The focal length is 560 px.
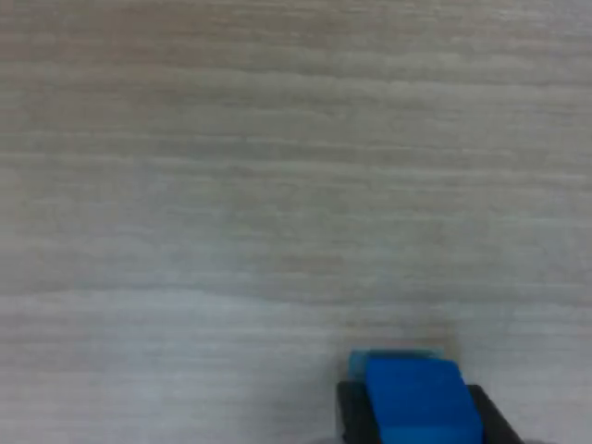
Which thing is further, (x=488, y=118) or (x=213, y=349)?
(x=213, y=349)

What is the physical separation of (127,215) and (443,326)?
0.09 meters

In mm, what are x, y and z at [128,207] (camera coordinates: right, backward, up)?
(-42, -143, 4)

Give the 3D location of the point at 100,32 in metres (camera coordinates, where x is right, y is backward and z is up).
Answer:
(-0.042, -0.124, 0.042)

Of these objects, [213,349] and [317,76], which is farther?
[213,349]

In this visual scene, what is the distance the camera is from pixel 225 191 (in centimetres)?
14.1

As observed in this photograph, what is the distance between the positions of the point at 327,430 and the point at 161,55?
0.12 meters

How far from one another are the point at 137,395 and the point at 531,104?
134 mm

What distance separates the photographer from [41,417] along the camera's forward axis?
0.570 feet

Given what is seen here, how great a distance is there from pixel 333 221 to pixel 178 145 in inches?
1.69

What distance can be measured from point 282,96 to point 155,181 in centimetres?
3.8

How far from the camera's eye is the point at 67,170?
0.14 metres

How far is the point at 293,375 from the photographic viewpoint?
16.7 cm

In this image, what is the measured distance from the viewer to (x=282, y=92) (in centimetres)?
13.0

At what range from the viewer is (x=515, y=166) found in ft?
0.46

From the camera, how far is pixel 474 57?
0.13 metres

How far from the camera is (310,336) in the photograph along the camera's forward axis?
0.528 ft

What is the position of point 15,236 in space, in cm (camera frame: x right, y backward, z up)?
(-7.2, -14.6, -0.3)

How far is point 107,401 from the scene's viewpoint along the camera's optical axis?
171 millimetres

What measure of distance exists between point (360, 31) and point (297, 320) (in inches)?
3.08

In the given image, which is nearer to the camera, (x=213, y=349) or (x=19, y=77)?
(x=19, y=77)
